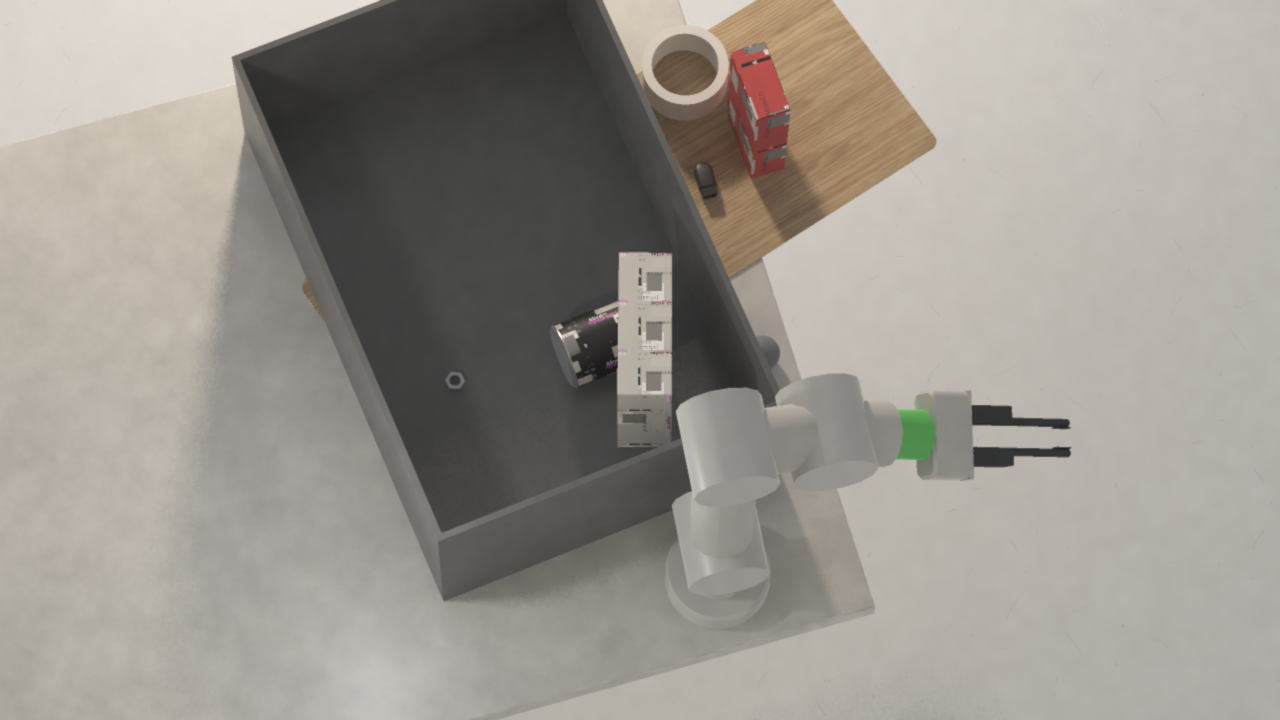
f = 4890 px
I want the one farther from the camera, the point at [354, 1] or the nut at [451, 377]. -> point at [354, 1]
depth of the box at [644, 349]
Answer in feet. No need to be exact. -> 17
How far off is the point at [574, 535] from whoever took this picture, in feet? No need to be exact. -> 18
